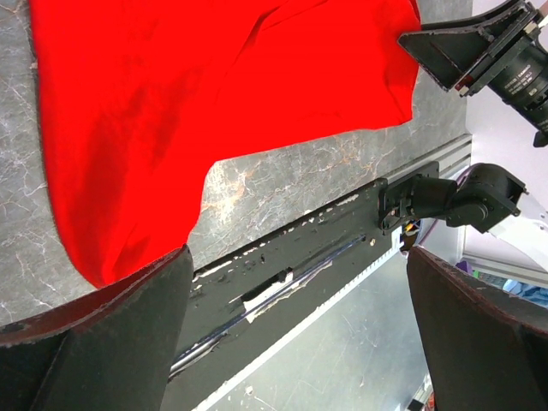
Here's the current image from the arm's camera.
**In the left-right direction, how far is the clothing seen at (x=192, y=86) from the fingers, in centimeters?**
Close to 7.3 centimeters left.

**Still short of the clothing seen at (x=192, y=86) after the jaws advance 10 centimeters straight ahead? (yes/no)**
yes

